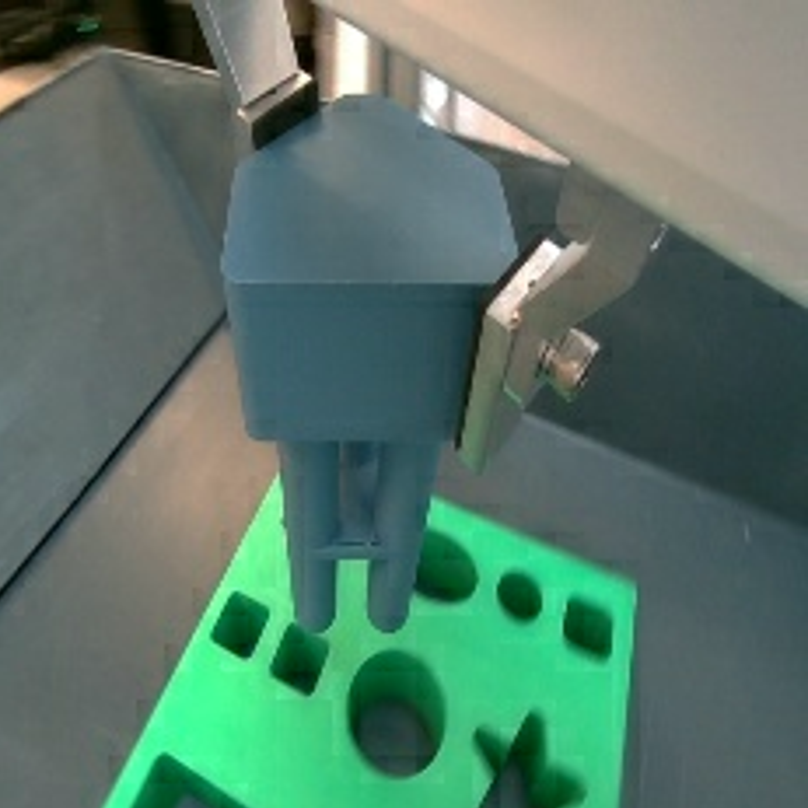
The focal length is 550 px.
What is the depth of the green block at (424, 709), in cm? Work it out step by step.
Physical size ≈ 24.2 cm
Endpoints: (167, 689), (623, 726)
Size in pixels = √((623 − 167)² + (726 − 689)²) = 457 px
Distance from the camera = focal length × physical size / size in pixels = 550 × 24.2 / 457 = 29.1 cm
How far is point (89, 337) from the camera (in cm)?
44.7
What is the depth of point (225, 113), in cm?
47.8
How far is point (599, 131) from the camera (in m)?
0.07
